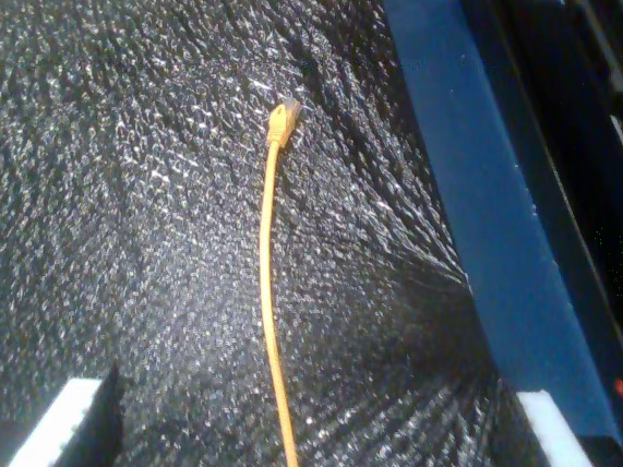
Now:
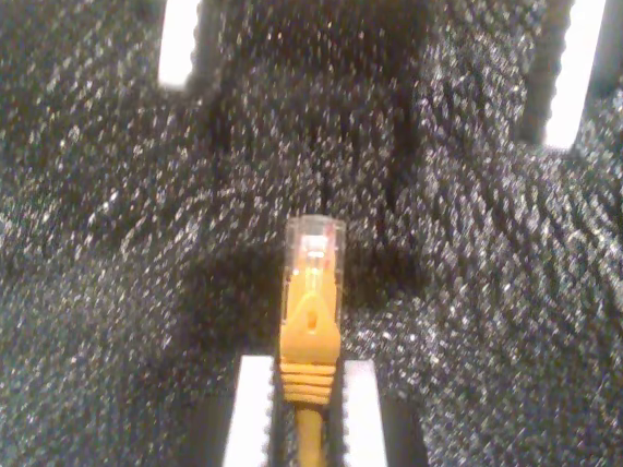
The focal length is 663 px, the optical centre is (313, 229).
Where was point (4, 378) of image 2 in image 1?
out of view
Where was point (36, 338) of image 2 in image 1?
out of view
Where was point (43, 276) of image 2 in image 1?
out of view
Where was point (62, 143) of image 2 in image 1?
out of view
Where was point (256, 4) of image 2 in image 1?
out of view
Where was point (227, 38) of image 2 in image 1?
out of view
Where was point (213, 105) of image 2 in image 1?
out of view
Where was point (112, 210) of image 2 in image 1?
out of view
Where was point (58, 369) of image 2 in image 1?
out of view
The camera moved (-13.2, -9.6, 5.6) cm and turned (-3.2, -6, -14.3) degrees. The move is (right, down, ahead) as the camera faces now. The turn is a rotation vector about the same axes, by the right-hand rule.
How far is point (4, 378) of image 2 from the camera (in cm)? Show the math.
In image 1: out of view, so can't triangulate
Depth by eye ≈ 35.9 cm
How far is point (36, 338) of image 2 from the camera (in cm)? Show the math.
In image 1: out of view, so can't triangulate
Depth by eye ≈ 36.4 cm
